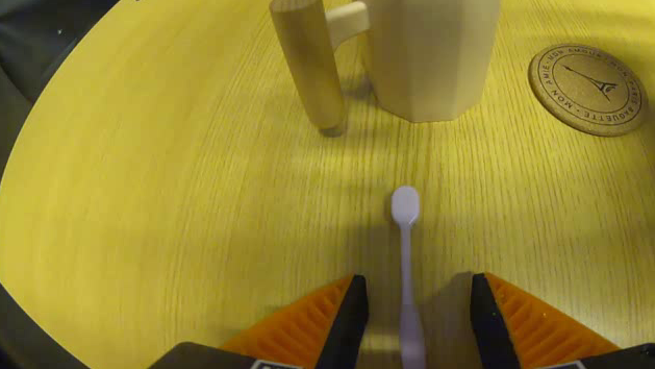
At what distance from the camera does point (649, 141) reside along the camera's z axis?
13.1 cm

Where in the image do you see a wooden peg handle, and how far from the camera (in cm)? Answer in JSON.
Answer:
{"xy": [307, 58], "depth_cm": 12.8}

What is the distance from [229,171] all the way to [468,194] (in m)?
0.139

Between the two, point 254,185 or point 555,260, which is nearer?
point 555,260

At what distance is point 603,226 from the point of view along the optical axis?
12.5cm

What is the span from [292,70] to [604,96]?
19.3cm

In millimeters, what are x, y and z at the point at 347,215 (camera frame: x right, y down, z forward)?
(10, 18, 168)

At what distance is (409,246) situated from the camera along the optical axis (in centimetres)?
15.1

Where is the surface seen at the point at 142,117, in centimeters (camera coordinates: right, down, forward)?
(-16.7, -5.8, 25.5)

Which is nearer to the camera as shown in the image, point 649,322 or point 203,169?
point 649,322

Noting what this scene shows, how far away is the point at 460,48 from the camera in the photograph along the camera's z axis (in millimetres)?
122

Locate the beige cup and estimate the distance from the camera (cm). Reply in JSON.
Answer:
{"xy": [426, 28], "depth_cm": 11.3}

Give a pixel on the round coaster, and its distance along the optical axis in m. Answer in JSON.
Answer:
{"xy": [588, 90], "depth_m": 0.157}

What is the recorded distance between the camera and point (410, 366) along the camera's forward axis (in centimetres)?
12.4

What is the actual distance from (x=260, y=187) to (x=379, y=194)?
0.069 m

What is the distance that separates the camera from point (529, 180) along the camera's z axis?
0.487 ft

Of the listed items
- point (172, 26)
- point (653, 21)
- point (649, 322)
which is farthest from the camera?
point (172, 26)

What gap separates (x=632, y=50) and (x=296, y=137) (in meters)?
0.272

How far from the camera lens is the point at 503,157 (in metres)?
0.158

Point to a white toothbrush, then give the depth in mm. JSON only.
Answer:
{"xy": [404, 273], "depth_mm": 146}

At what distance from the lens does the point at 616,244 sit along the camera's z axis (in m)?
0.119

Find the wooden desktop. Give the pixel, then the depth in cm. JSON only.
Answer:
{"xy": [174, 179], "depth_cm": 21.1}
